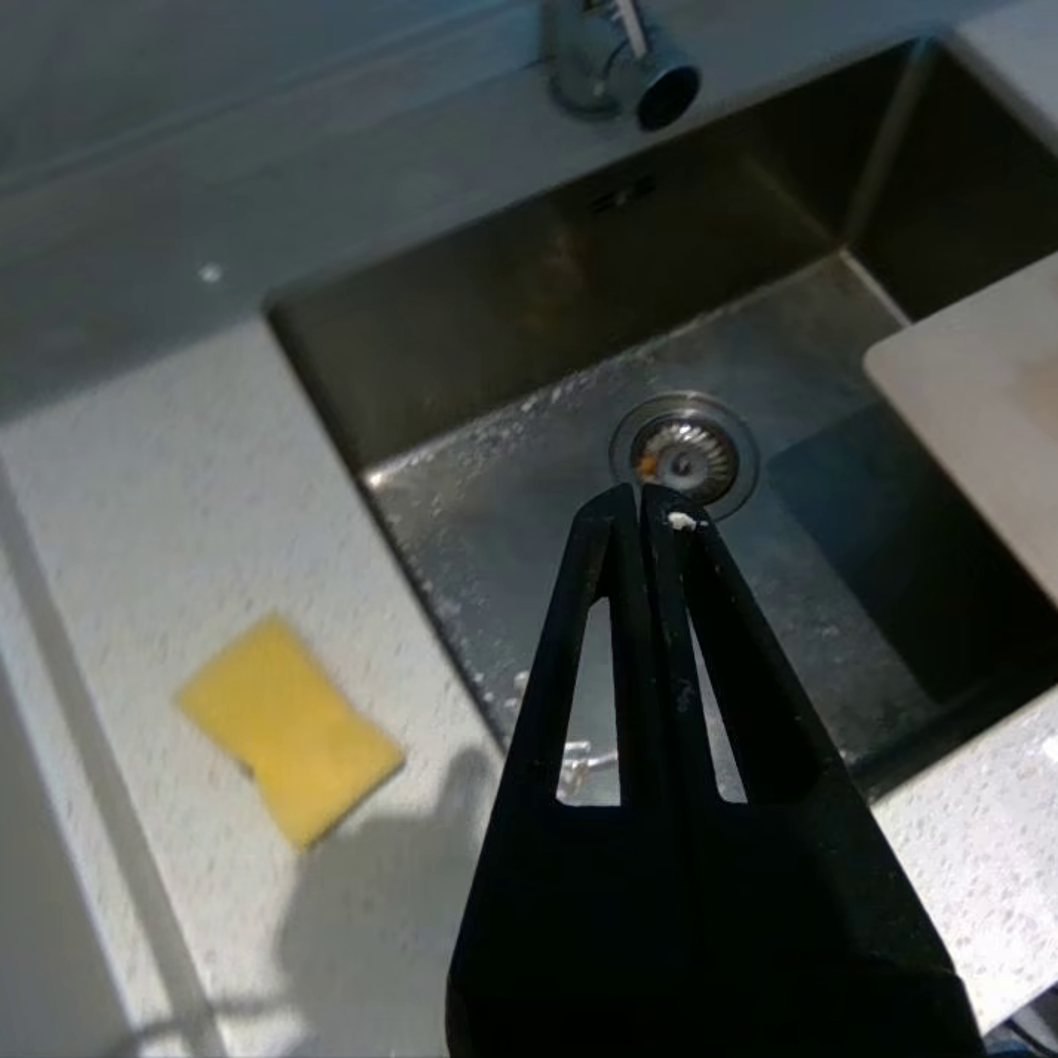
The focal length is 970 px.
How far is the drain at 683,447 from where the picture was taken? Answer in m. Its depth is about 0.737 m.
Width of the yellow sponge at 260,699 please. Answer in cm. The yellow sponge at 260,699: about 4.7 cm.
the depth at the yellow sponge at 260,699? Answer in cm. Maybe 41.1 cm.
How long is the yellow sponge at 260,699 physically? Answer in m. Estimated 0.089 m.
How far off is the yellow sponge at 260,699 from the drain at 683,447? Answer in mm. Best guess: 417 mm.
